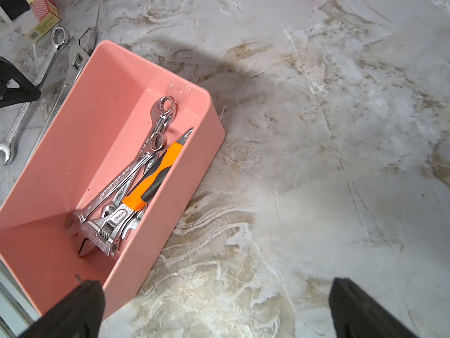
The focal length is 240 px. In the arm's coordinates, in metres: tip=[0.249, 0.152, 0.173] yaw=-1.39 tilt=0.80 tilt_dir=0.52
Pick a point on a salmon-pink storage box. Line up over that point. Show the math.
Salmon-pink storage box: at (99, 128)
Spot straight below the gripper: (271, 254)
Error right in the picture ~ -0.199 m
Error up in the picture ~ 0.133 m
Picture right, in the arm's axes = (cos(yaw), sin(yaw)) = (cos(-1.39), sin(-1.39)) = (0.180, -0.984)
Picture up, in the arm's axes = (-sin(yaw), cos(yaw)) = (0.984, 0.180)
Move = error right * picture right + error up * picture up = -0.199 * (0.180, -0.984) + 0.133 * (0.984, 0.180) = (0.095, 0.220) m
Goal = tip + move = (0.249, 0.152) + (0.095, 0.220) = (0.344, 0.372) m
Length of the move = sqrt(0.095**2 + 0.220**2) = 0.240 m
Lined up before the move (within 0.02 m)? 0.240 >= 0.02, so no
